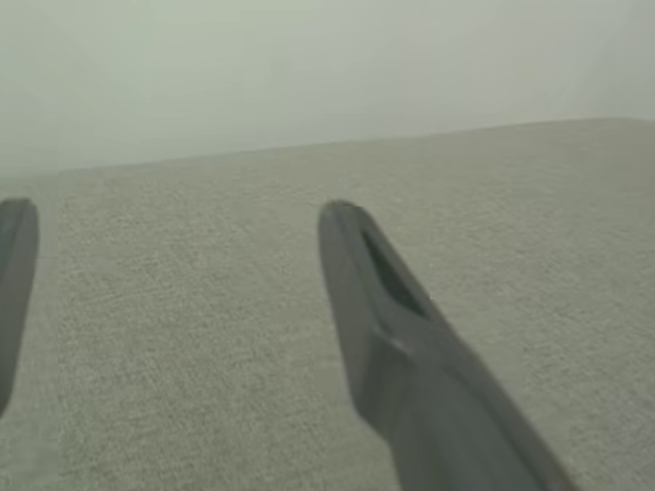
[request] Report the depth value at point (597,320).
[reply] 31.2 cm
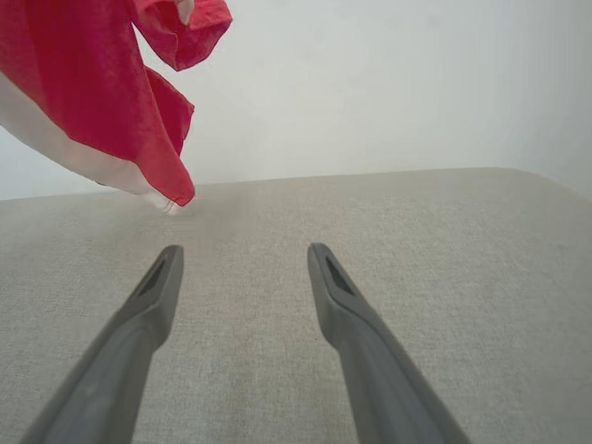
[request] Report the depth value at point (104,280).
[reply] 26.7 cm
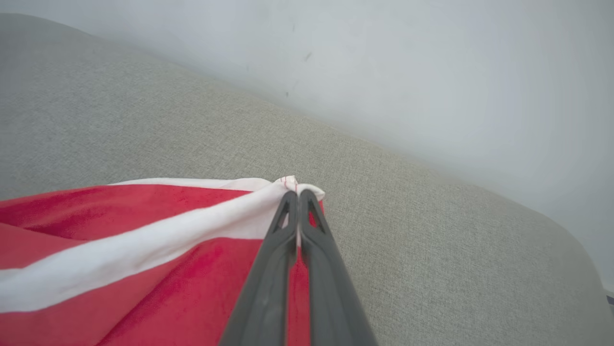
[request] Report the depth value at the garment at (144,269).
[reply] 17.5 cm
